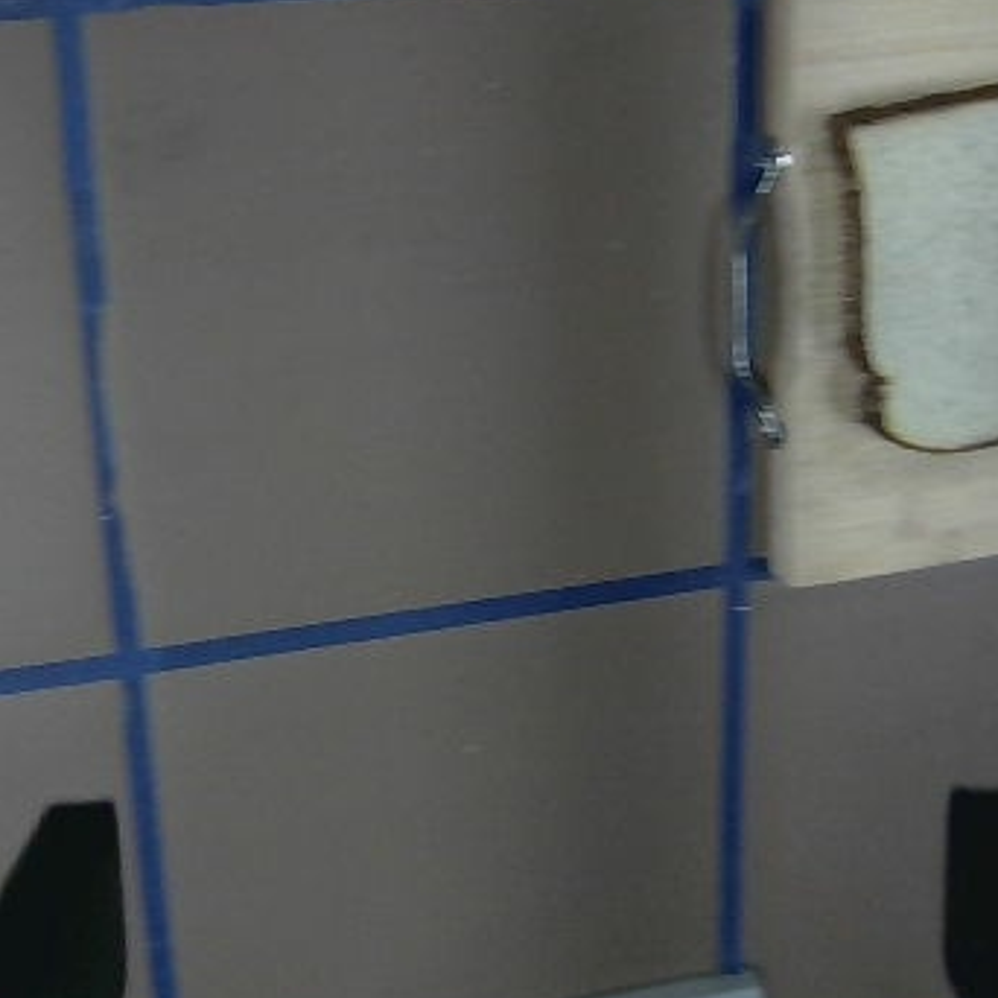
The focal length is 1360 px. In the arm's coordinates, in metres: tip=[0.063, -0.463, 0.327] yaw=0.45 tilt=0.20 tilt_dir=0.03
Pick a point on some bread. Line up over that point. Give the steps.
Bread: at (979, 194)
Where the gripper would land: (287, 323)
Error right in the image ~ 0.249 m
Error up in the image ~ 0.040 m
Image right, in the arm's axes = (cos(yaw), sin(yaw)) = (cos(0.45), sin(0.45)) = (0.900, 0.435)
Image up, in the arm's axes = (-sin(yaw), cos(yaw)) = (-0.435, 0.900)
Move = error right * image right + error up * image up = 0.249 * (0.900, 0.435) + 0.040 * (-0.435, 0.900) = (0.207, 0.144) m
Target = tip + move = (0.063, -0.463) + (0.207, 0.144) = (0.270, -0.319) m
Distance to move = sqrt(0.207**2 + 0.144**2) = 0.252 m
Already lined up (within 0.02 m)? 0.252 >= 0.02, so no
